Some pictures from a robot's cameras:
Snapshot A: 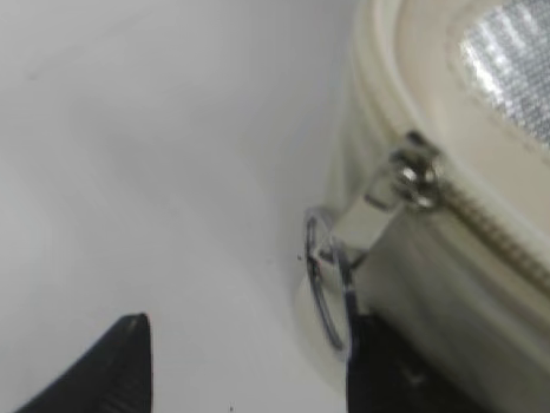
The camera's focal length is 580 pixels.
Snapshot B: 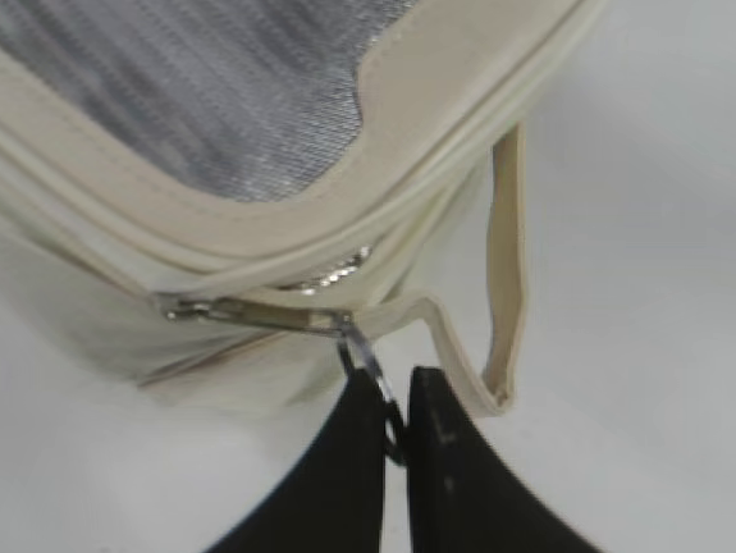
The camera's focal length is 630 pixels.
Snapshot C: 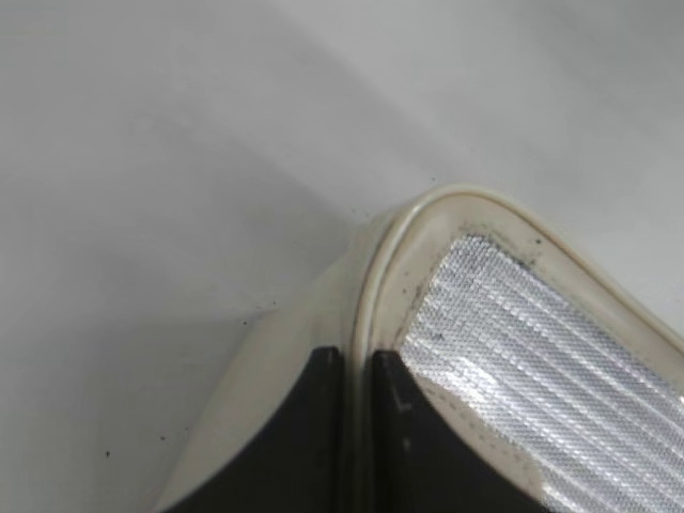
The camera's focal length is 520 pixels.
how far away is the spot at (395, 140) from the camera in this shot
I'd say 29.9 cm.
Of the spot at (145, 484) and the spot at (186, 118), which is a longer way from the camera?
The more distant is the spot at (186, 118).
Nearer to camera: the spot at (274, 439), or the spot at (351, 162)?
The spot at (274, 439) is nearer.
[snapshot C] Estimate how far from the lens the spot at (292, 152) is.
27.7 cm.
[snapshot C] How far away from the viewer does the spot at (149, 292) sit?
Maybe 23.1 cm.
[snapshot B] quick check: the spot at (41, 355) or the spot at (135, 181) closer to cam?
Going with the spot at (135, 181).
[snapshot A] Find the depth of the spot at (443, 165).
Around 8.1 cm.
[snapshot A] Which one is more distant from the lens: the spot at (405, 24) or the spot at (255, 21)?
Looks like the spot at (255, 21).
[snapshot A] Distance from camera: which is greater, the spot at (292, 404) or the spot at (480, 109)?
The spot at (292, 404).
